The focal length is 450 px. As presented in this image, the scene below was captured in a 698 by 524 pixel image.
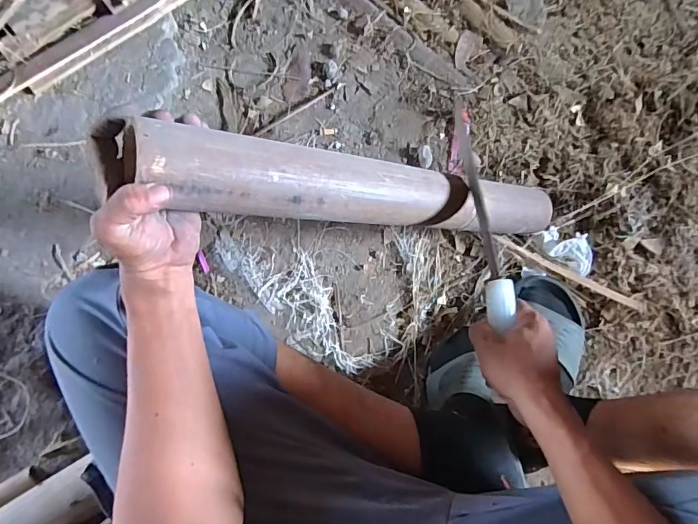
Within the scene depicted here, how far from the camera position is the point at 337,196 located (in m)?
0.456

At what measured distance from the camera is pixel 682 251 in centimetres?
71.1

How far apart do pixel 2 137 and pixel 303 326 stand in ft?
1.792

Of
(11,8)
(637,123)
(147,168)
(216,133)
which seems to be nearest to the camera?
(147,168)

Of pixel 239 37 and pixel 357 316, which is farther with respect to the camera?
pixel 239 37

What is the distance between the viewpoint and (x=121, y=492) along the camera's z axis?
37.1 centimetres

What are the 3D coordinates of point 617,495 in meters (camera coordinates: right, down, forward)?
(0.211, 0.182, 0.349)

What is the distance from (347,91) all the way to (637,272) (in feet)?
1.869

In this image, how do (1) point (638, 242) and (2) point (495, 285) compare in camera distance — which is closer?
(2) point (495, 285)

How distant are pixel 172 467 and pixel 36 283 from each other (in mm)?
463

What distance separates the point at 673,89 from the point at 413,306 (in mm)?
598

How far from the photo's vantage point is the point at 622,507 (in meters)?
0.344

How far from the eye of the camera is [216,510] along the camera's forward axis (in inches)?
14.81

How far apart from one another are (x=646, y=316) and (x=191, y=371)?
2.220 feet

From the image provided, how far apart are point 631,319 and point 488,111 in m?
0.417

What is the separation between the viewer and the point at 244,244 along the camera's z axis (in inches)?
27.44

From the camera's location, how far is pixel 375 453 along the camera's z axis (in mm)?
478

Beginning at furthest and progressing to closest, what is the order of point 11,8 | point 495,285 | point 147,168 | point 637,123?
point 637,123, point 11,8, point 495,285, point 147,168

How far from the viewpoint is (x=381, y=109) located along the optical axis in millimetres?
790

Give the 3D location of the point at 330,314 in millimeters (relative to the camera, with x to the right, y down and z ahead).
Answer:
(-28, 81, 685)

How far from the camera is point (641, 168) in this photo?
0.743 metres

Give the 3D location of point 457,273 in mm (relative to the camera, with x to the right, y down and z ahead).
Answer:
(176, 19, 722)

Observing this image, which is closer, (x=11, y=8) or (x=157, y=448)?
(x=157, y=448)
